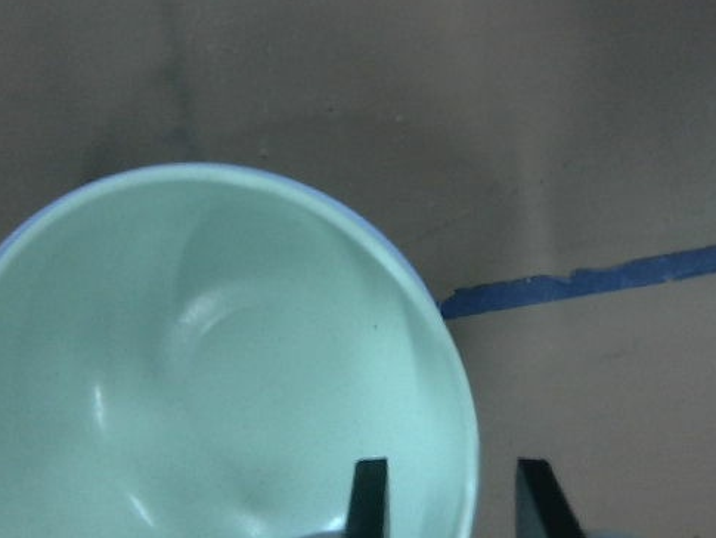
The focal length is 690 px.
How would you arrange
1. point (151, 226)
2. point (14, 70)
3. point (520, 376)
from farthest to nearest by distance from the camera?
1. point (520, 376)
2. point (14, 70)
3. point (151, 226)

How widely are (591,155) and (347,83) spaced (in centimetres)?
8.7

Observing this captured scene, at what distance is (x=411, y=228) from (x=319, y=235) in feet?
0.123

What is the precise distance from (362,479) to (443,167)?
11.8 centimetres

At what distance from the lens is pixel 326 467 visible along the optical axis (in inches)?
8.98

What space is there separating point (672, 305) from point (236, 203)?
15.7cm

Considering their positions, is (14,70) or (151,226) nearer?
(151,226)

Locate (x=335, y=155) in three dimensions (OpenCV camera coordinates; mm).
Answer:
(-7, -38, 228)

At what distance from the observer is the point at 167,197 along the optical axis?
0.186 meters

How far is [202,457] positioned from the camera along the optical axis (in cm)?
22.7

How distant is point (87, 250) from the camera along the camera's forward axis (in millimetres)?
191

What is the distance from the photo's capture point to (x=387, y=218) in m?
0.233

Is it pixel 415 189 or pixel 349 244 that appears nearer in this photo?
pixel 349 244

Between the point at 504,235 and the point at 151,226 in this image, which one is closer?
the point at 151,226

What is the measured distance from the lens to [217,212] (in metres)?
0.205

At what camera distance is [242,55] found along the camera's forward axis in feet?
0.726

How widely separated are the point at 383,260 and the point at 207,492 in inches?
3.89

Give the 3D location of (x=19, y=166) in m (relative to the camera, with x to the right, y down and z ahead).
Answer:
(-0.108, -0.033, 0.226)

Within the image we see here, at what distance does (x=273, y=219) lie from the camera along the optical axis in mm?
210

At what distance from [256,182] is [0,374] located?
3.51 inches

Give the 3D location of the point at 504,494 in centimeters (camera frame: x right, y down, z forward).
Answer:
(5.4, 8.4, 25.4)

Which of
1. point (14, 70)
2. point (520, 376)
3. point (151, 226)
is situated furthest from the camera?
point (520, 376)

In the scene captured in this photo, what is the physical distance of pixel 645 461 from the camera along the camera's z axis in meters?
0.254
